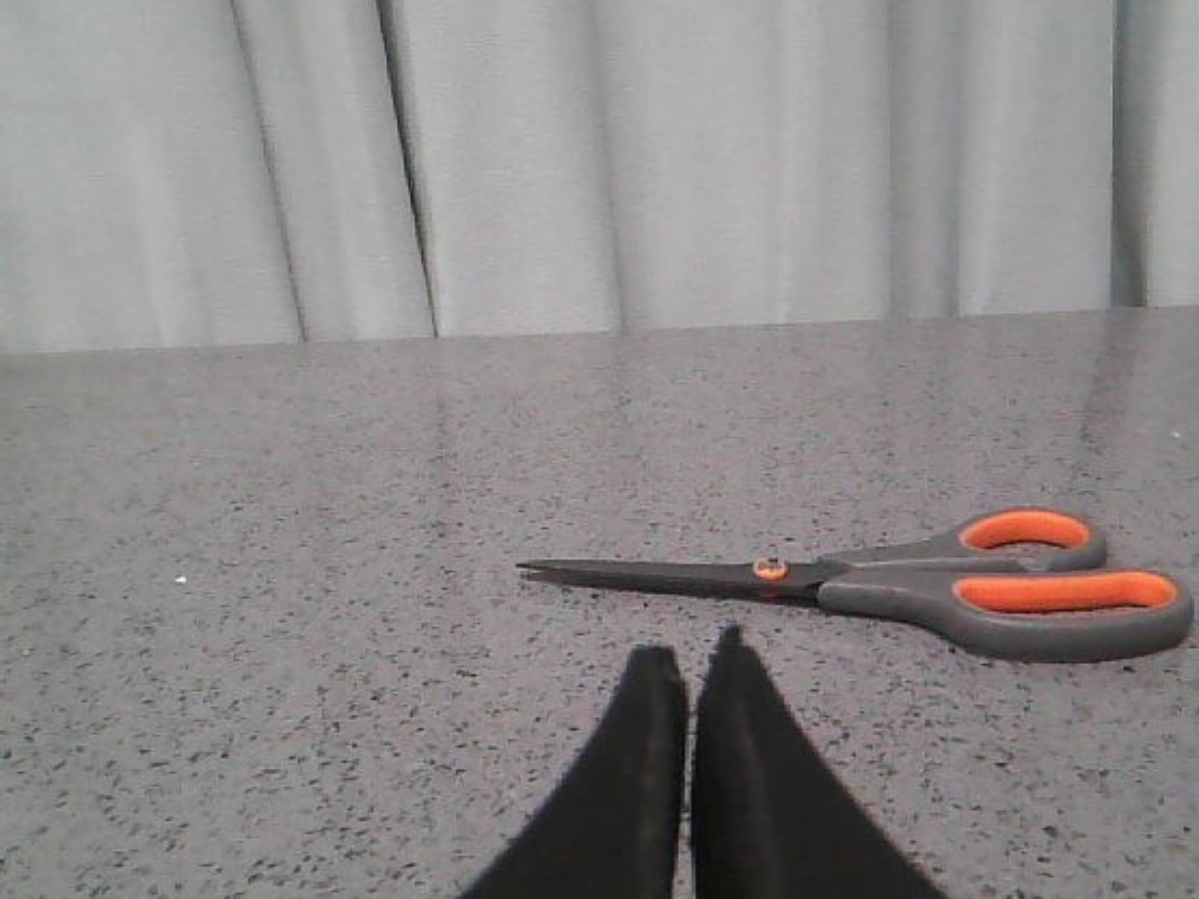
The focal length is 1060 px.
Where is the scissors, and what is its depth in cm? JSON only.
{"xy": [1044, 601], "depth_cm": 31.7}
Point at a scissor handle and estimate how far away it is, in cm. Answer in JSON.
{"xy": [997, 614], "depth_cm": 29.9}
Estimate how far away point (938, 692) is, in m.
0.285
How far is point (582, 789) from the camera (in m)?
0.084
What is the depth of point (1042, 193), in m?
0.609
